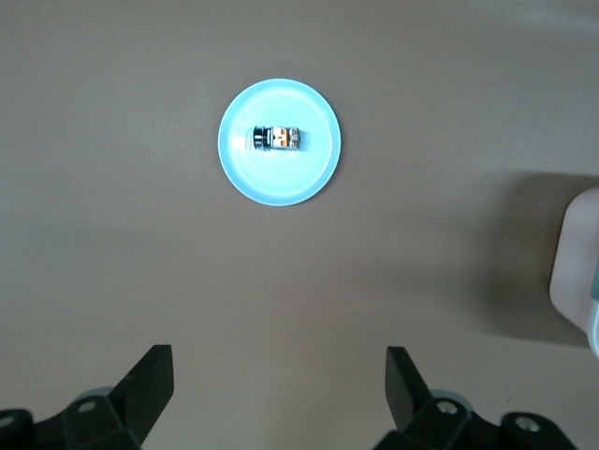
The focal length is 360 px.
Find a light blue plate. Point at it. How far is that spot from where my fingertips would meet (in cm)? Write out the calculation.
Where the fingertips would meet: at (279, 366), depth ≈ 16.4 cm
Light blue plate: at (273, 177), depth ≈ 56.1 cm
Ahead = object depth - fingertip depth = 56.1 - 16.4 = 39.7 cm
Right of the fingertips ≈ -3.4 cm
Down from the fingertips ≈ -14.1 cm
Distance = √(ahead² + right² + down²) = √(39.7² + (-3.4)² + (-14.1)²) = 42.3 cm
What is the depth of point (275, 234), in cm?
57.9
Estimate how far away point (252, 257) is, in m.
0.588
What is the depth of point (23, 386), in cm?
66.7
